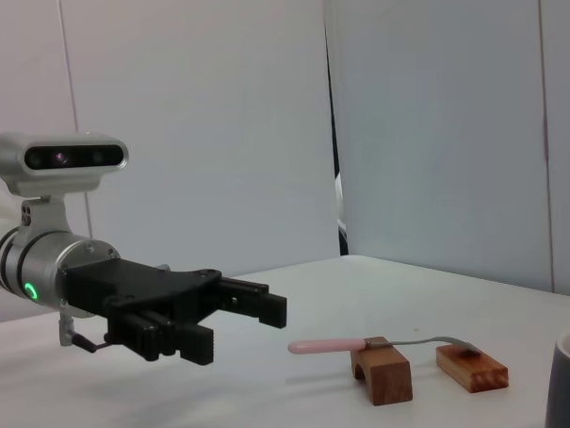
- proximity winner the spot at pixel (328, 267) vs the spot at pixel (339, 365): The spot at pixel (339, 365).
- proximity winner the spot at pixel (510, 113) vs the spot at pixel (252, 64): The spot at pixel (510, 113).
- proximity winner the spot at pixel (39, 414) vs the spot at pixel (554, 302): The spot at pixel (39, 414).
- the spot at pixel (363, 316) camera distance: 64 cm.
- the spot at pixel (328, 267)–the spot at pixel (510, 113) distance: 39 cm.
